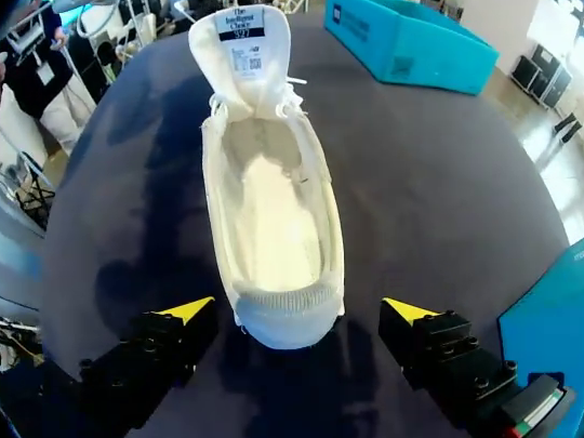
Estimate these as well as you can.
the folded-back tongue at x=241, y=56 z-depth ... 5.5 in.
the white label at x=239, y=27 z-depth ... 4.6 in.
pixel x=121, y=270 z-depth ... 7.9 in.
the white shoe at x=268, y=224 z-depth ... 8.2 in.
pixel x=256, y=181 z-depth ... 8.6 in.
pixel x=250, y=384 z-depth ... 6.2 in.
